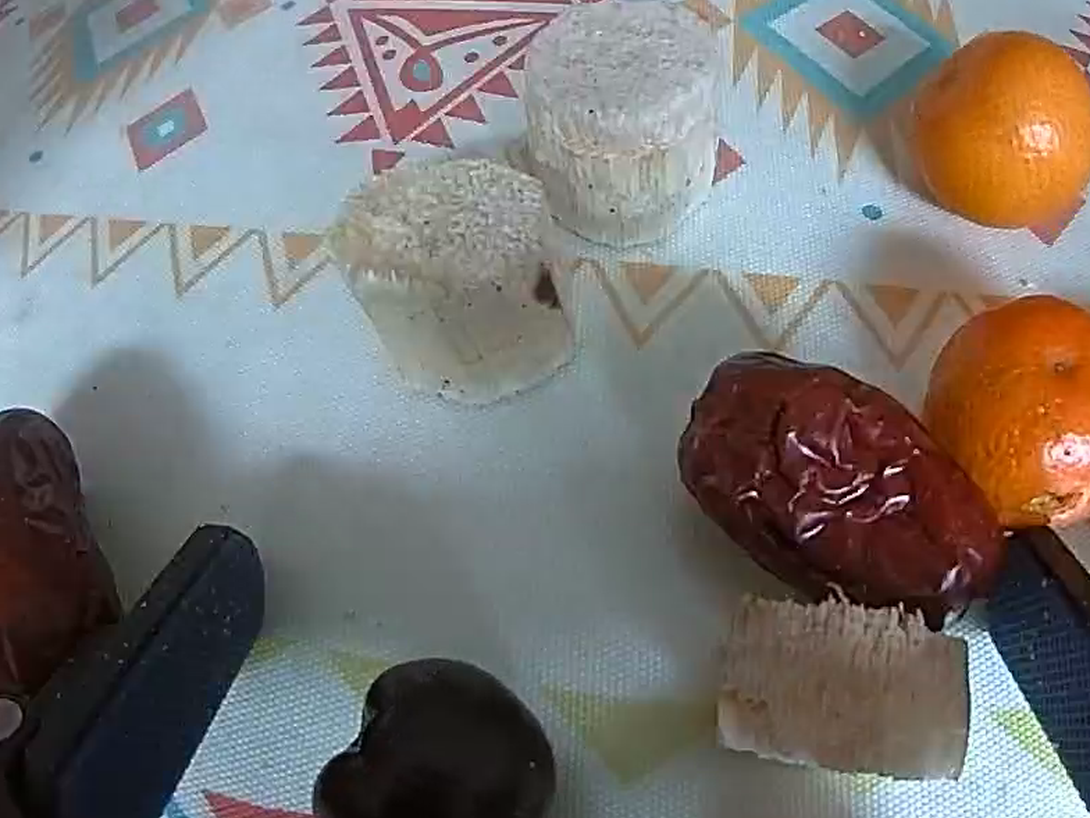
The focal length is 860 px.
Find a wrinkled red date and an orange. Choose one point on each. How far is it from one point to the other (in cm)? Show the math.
Wrinkled red date: at (804, 461), depth ≈ 9.9 cm
Orange: at (1035, 398), depth ≈ 10.0 cm
Offset in the image plane ≈ 3.2 cm
Depth offset = 10.0 − 9.9 = 0.1 cm
Total distance = √(offset in the image plane² + depth offset²) = √(3.2² + 0.1²) = 3.2 cm
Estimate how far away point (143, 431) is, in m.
0.126
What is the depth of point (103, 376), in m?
0.132
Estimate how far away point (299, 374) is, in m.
0.133
